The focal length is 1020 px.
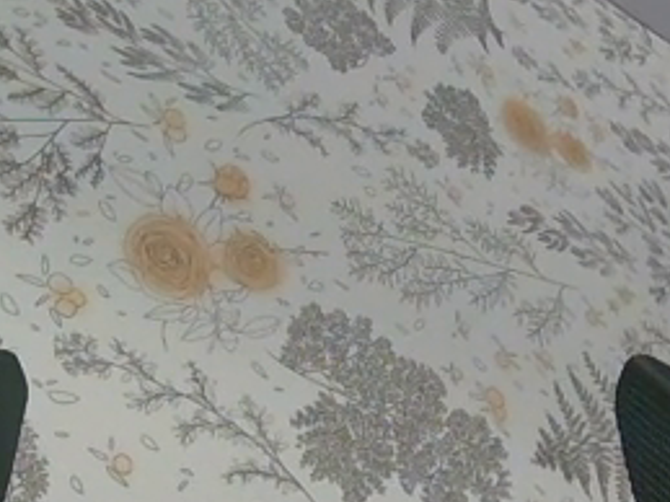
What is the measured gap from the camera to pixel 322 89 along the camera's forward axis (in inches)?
20.61

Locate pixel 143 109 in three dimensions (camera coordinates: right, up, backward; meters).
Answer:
(-0.084, 0.062, -0.444)

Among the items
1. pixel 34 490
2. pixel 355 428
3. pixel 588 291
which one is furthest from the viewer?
pixel 588 291

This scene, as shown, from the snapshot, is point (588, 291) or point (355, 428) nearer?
point (355, 428)

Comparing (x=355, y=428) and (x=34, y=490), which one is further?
(x=355, y=428)

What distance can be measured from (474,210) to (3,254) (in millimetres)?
269

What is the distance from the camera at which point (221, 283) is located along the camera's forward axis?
0.424m

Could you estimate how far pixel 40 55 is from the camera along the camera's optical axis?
42.4cm

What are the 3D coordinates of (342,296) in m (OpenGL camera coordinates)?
(0.003, -0.021, -0.463)

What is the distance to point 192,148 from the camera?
45.0cm

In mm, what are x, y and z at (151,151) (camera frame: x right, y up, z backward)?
(-79, 43, -435)

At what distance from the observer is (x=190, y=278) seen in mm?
416

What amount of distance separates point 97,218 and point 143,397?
0.249 ft

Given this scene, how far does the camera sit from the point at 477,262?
20.91 inches

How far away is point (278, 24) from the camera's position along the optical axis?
52.7 centimetres

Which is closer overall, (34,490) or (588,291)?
(34,490)

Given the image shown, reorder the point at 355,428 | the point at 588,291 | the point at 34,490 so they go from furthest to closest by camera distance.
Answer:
the point at 588,291 > the point at 355,428 > the point at 34,490

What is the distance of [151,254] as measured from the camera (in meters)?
0.410

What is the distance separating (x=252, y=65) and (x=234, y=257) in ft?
0.372

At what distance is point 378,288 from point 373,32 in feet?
0.557

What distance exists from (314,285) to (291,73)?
0.399 ft

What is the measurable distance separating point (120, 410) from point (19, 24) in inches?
6.78

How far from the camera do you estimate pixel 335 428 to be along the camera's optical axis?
42.4 centimetres
